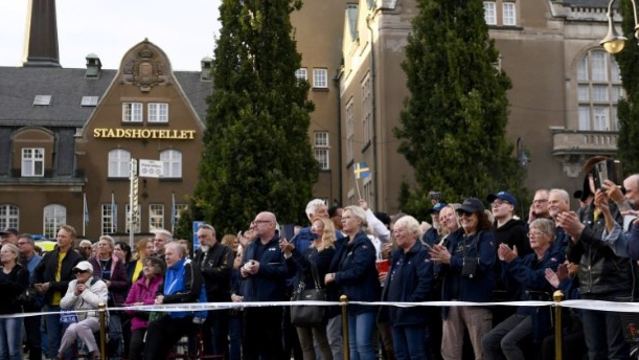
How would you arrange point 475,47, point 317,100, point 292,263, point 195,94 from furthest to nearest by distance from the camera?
point 195,94
point 317,100
point 475,47
point 292,263

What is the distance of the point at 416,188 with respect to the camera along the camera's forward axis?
3682 cm

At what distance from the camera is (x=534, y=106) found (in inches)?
1633

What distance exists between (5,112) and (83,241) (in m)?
44.6

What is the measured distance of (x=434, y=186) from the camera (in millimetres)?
34513

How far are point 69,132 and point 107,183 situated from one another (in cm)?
441

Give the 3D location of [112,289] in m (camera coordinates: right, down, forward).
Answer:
(-3.16, 1.67, 16.41)

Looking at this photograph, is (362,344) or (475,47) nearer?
(362,344)

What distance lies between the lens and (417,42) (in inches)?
1412

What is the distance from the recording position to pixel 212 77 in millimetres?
37174

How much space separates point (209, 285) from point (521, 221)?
5.38 metres

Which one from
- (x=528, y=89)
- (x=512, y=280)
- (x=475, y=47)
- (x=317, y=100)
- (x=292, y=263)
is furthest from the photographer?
(x=317, y=100)

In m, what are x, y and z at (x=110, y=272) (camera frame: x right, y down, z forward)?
(-3.27, 1.45, 16.84)

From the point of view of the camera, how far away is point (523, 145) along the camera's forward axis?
131 ft

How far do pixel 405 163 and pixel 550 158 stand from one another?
580 cm

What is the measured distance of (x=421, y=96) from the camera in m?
35.7

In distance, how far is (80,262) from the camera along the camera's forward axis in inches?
631

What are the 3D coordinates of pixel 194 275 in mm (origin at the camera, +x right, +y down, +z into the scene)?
(-1710, 1306, 14607)

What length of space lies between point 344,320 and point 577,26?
33.0 metres

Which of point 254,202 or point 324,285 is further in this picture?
point 254,202

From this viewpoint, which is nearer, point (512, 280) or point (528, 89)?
point (512, 280)

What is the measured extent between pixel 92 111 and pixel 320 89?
1658 centimetres

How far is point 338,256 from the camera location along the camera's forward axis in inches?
496
